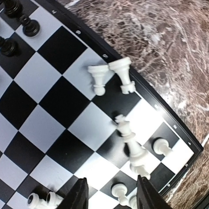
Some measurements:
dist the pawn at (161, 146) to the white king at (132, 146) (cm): 2.9
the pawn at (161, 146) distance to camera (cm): 13.0
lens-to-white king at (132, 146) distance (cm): 12.7
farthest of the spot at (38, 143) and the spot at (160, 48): spot at (160, 48)
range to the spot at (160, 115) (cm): 13.5
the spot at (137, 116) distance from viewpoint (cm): 13.2
